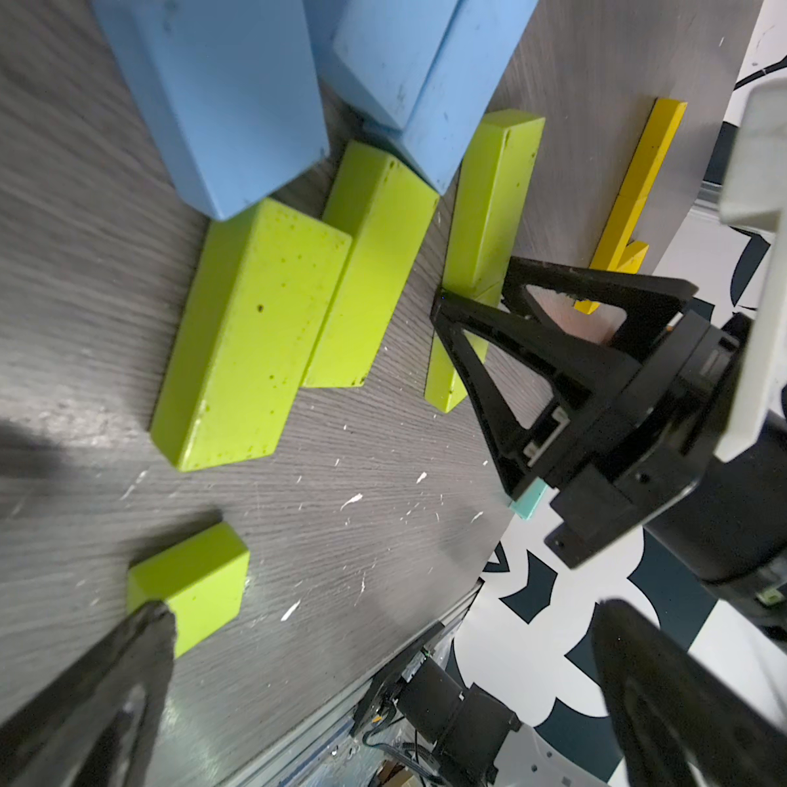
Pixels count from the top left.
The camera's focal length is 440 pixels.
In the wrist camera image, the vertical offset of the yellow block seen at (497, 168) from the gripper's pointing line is 8.0 centimetres up.
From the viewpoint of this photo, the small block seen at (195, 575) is 12.4 centimetres away.
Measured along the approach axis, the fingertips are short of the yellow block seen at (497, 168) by 10.1 centimetres.
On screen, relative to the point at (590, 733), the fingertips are higher.
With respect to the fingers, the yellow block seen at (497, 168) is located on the right.
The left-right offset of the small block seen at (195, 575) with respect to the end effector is 5.1 centimetres left.
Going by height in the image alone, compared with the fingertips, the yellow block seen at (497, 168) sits higher.
